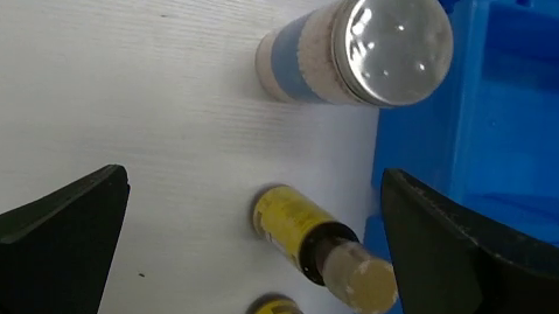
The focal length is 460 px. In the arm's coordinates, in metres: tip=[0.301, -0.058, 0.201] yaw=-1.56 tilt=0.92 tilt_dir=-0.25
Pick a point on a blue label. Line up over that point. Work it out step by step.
Blue label: pixel (285, 65)
Going straight down, the gripper lands at: (179, 146)
Offset right in the image ≈ 0.055 m
Offset up in the image ≈ 0.052 m
Image right, in the arm's axes = (cos(yaw), sin(yaw)) = (cos(-1.56), sin(-1.56)) = (0.011, -1.000)
Image up, in the arm's axes = (-sin(yaw), cos(yaw)) = (1.000, 0.011)
Move = offset right × image right + offset up × image up = 0.055 × (0.011, -1.000) + 0.052 × (1.000, 0.011) = (0.053, -0.054) m
New position = tip + move = (0.301, -0.058) + (0.053, -0.054) = (0.354, -0.112) m
Length of the move = √(0.053² + (-0.054)²) = 0.076 m
Lined up before the move (within 0.02 m)? 0.076 ≥ 0.02, so no
